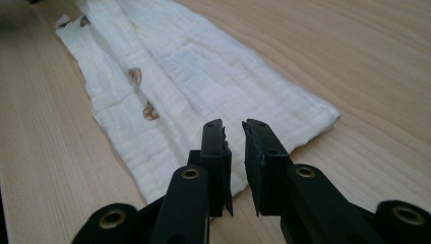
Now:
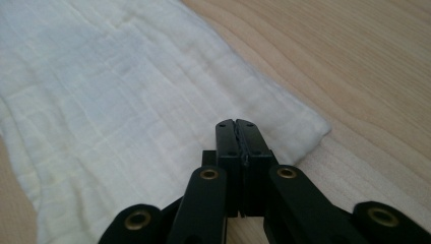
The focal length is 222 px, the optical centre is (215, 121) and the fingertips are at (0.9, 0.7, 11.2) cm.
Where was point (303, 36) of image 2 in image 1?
[314, 54]
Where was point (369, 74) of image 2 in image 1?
[365, 80]
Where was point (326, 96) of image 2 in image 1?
[335, 94]
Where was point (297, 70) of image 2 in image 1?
[312, 77]
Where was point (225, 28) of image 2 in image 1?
[257, 50]
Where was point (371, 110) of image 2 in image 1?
[369, 103]
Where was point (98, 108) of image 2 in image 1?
[168, 103]
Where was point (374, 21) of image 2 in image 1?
[367, 44]
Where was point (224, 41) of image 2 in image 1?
[260, 57]
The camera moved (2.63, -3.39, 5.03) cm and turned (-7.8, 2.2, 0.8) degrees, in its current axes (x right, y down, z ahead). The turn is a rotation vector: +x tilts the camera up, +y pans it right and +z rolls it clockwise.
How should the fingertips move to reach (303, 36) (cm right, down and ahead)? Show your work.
Match in image 1: (314, 54)
Lens distortion: small, but there's too little parallax to triangulate reliably
Depth ≈ 15.1 cm
Right of the camera ≈ 6.1 cm
Down from the camera ≈ -5.9 cm
From the fingertips = (right, down, depth) − fingertips = (6.1, -5.9, 15.1) − (0.9, 0.7, 11.2) = (5.2, -6.6, 3.9) cm
Is that point where the fingertips would close? no
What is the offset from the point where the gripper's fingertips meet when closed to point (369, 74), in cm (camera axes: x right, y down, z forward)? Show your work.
Match in image 1: (365, 80)
Lens distortion: small
Corrected for the turn = (365, 80) rotated by (7.8, -2.2, -0.8) degrees = (357, 47)
Shift in y = 47 − 74 = -27 px
Pixels from centre = 47 − 121 = -74 px
Depth = (focal length × move down − pixels from centre × move ahead) / shift = (222 × (-3.39) − (-74) × 5.03) / (-27) = (-752.58 − (-372.22)) / (-27) = -380.36 / (-27) = 14.1 cm
Right of the camera = (x − centre x) × depth / focal length = (369 − 215) × 14.1 / 222 = 9.8 cm
Down from the camera = (y − centre y) × depth / focal length = (74 − 121) × 14.1 / 222 = -3.0 cm
From the fingertips = (right, down, depth) − fingertips = (9.8, -3.0, 14.1) − (0.9, 0.7, 11.2) = (8.9, -3.7, 2.9) cm
Is that point where the fingertips would close? no
